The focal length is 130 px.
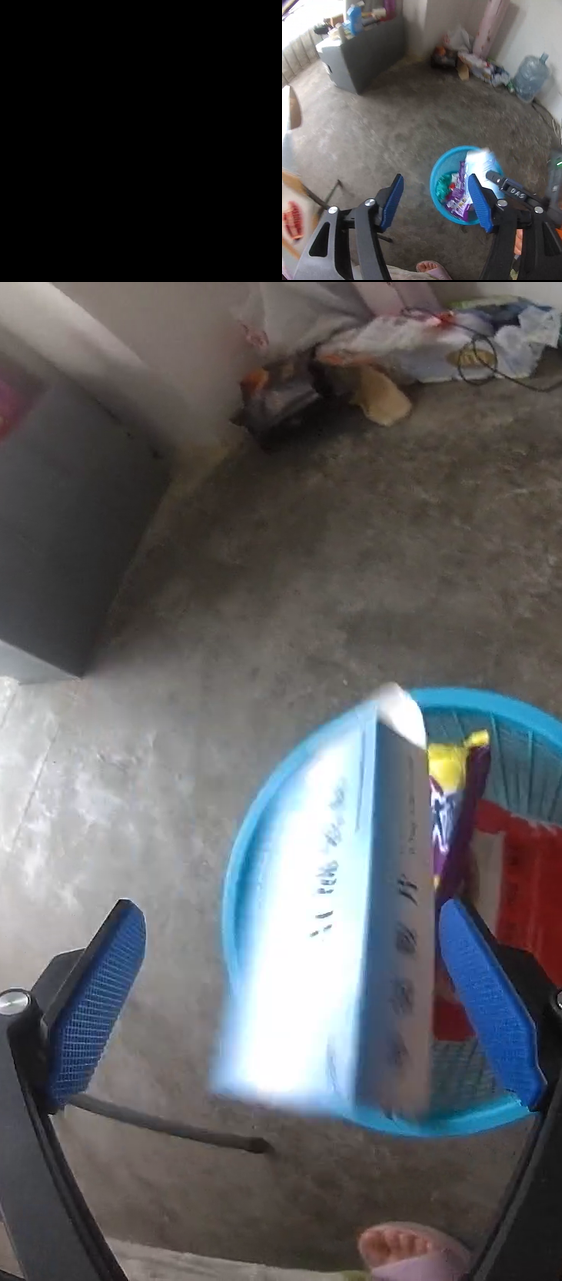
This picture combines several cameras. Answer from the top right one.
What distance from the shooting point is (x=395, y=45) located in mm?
800

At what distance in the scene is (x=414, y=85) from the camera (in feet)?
2.68

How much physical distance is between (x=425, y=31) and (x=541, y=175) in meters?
1.30

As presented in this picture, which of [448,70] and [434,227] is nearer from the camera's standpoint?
[434,227]

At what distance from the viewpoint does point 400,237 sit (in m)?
0.45

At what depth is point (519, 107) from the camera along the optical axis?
80.7 centimetres

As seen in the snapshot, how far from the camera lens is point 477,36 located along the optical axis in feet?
2.63

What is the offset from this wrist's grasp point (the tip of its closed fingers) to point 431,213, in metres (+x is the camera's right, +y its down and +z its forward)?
(0.022, 0.273, 0.372)

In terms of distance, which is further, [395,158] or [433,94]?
[433,94]

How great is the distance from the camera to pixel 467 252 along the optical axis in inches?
16.21

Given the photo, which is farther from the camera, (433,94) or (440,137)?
(433,94)

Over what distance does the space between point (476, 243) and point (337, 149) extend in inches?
32.98

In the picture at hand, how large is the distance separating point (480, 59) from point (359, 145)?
105.8 centimetres

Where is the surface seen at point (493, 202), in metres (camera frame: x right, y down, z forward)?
(0.047, 0.042, 0.073)

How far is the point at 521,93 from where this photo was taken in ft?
2.66

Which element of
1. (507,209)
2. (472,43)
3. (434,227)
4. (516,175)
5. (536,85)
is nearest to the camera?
(507,209)

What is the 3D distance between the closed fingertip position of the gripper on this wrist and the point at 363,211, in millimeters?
78

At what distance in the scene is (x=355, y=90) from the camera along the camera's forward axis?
738 millimetres

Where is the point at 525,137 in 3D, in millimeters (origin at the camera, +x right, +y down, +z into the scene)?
(682, -22, 687)

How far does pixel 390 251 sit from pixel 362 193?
295mm

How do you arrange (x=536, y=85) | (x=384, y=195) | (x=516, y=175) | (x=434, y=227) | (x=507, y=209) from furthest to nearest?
(x=536, y=85)
(x=516, y=175)
(x=434, y=227)
(x=384, y=195)
(x=507, y=209)

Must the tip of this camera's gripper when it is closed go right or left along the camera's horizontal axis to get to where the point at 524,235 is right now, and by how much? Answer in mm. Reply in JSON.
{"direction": "right", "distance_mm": 50}

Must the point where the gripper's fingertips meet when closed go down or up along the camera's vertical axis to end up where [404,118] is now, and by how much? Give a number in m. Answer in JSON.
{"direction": "up", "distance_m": 0.154}

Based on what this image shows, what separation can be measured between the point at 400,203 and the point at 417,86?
0.69 metres

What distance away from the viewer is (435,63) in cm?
86.1

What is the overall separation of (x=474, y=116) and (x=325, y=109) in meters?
0.99

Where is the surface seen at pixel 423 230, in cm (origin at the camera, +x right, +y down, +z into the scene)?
(-0.3, 38.3, 46.6)
